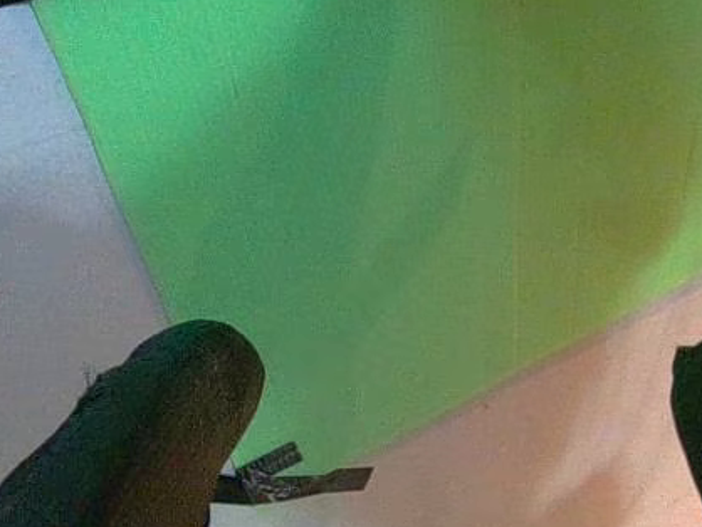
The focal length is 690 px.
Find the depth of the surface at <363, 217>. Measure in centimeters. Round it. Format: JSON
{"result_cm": 28}
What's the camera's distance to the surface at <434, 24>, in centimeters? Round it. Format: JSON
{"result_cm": 25}
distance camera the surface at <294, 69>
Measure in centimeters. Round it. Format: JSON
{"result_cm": 24}
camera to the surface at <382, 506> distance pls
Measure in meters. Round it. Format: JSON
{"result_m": 0.40}
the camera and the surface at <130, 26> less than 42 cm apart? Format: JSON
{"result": true}
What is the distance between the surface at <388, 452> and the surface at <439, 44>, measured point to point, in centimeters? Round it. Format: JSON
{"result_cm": 22}
